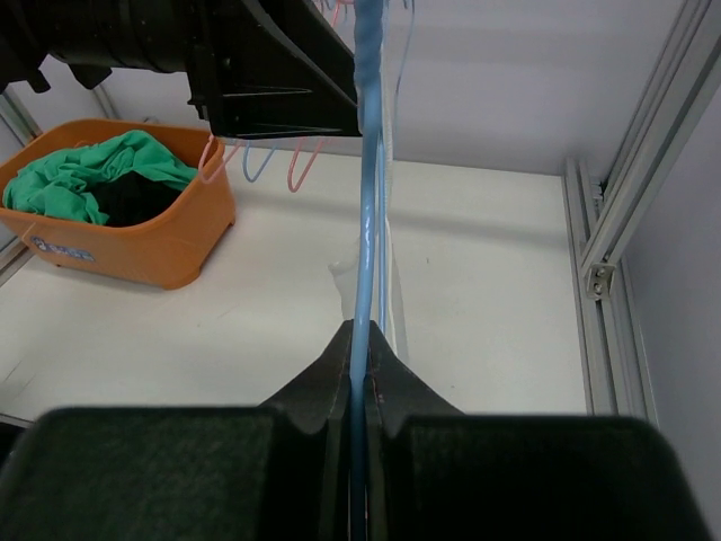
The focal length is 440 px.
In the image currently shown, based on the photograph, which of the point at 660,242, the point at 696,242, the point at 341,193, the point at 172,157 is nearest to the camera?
the point at 696,242

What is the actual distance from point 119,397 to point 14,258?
1.386ft

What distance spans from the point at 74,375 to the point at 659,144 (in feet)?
2.82

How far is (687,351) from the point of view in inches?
21.45

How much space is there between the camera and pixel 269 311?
28.61 inches

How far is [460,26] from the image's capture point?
0.78 metres

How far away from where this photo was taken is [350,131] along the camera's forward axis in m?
0.25

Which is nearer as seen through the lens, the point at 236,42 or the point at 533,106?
the point at 236,42

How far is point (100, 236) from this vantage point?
0.66 metres

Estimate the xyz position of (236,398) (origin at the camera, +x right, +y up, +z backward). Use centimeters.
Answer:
(-18.0, -17.5, -62.8)

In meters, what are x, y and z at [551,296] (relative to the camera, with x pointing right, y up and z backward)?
(0.309, -0.034, -0.713)

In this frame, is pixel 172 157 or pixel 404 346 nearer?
pixel 404 346

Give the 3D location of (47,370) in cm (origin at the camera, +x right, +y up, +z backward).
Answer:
(-49.1, -14.7, -68.0)

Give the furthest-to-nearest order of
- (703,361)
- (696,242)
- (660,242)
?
(660,242), (696,242), (703,361)

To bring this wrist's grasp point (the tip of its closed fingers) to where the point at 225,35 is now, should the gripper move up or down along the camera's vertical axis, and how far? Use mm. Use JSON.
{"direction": "up", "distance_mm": 144}

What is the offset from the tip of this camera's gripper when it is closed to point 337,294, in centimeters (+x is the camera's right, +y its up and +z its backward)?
(-4.0, -1.4, -59.2)

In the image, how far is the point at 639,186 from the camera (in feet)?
1.80

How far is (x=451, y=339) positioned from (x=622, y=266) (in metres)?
0.32

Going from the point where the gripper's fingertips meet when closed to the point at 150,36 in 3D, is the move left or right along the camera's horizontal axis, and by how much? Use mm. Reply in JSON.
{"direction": "left", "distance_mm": 118}

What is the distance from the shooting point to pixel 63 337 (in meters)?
0.72

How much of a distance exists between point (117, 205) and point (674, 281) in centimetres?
82.8

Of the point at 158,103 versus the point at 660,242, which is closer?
the point at 660,242

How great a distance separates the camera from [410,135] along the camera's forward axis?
3.162ft

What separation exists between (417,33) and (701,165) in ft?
1.68

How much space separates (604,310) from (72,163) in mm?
882

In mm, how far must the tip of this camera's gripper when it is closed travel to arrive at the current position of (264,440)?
117

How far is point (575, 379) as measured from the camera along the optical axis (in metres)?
0.62
